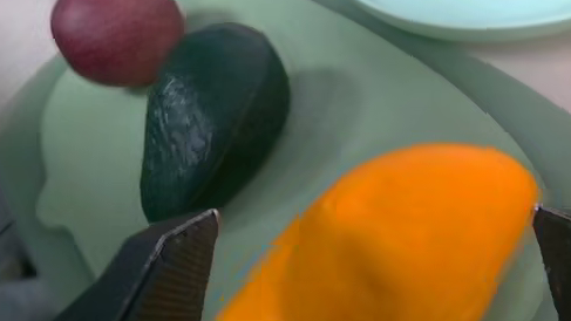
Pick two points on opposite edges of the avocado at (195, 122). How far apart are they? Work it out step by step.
Physical size: about 5.2 cm
Opposite edges: (147, 119), (281, 130)
Size in the image = sqrt((281 - 147)^2 + (130 - 119)^2) = 134 px
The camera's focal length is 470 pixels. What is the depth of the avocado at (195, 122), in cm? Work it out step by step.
Distance from the camera = focal length * physical size / size in the image = 470 * 5.2 / 134 = 18.2 cm
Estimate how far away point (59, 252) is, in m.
0.217
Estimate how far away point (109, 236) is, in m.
0.213
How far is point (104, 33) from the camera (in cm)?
21.3
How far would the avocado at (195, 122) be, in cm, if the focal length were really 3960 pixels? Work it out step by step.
Distance from the camera = focal length * physical size / size in the image = 3960 * 5.2 / 134 = 153.7 cm
